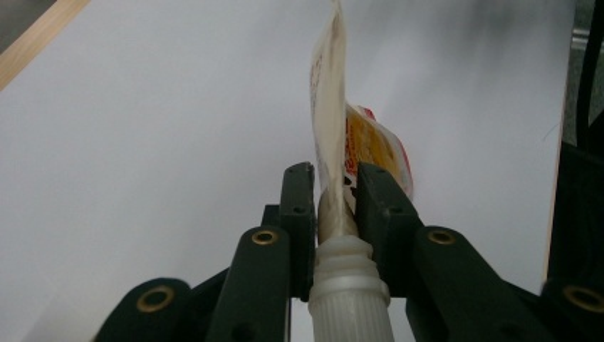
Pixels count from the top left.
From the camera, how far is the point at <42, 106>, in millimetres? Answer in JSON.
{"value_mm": 298}
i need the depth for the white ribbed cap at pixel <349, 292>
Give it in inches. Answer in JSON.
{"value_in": 2.8}
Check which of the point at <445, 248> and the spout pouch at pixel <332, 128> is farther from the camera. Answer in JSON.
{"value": "spout pouch at pixel <332, 128>"}
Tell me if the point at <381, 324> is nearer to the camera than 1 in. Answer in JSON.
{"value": false}
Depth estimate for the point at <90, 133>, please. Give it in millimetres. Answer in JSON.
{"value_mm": 277}
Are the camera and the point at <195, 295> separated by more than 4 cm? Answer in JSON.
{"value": true}
